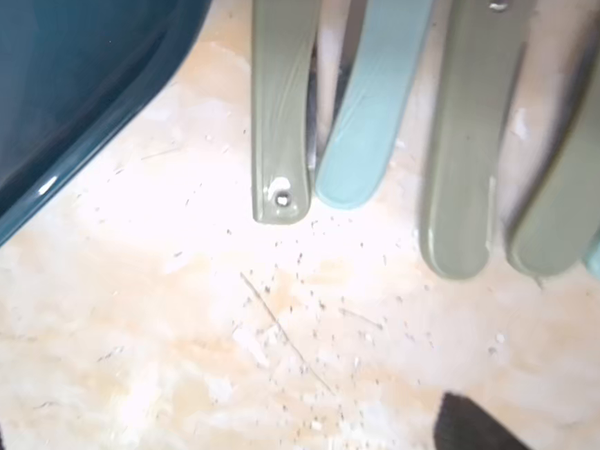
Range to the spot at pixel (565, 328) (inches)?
8.1 in.
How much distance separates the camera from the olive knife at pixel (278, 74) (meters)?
0.161 m.
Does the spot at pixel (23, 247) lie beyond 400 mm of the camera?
No.
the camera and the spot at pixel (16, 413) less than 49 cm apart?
Yes.
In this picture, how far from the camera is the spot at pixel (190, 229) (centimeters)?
19.2 cm.
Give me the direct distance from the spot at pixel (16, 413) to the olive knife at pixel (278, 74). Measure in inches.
9.1 in.
